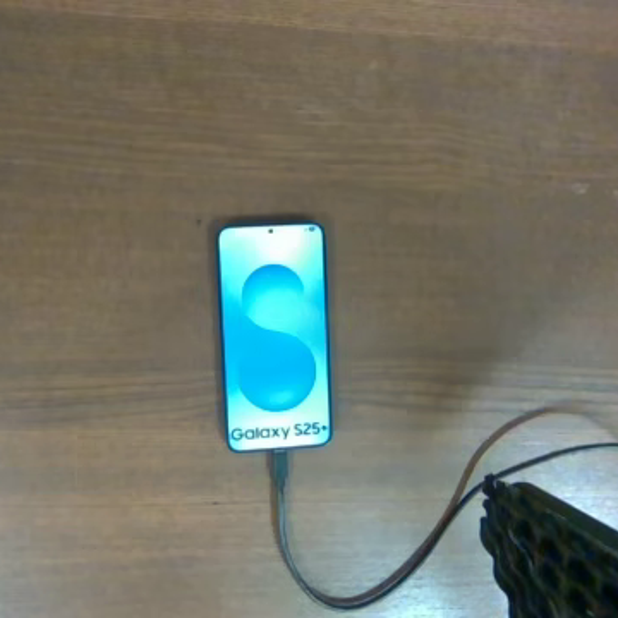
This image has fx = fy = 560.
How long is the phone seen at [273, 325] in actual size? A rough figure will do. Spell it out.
sixteen centimetres
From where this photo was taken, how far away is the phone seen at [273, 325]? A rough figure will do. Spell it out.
thirty-nine centimetres
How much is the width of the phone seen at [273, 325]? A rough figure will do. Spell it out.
seven centimetres
